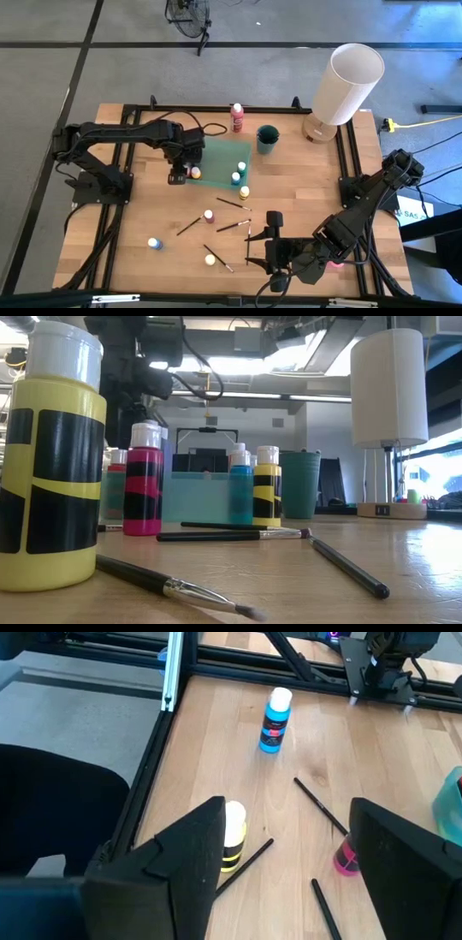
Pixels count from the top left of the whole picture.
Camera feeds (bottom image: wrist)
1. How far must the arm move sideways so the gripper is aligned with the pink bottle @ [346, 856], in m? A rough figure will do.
right by 0.08 meters
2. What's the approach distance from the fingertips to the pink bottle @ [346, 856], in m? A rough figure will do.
0.20 meters
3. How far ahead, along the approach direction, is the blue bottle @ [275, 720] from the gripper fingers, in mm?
340 millimeters
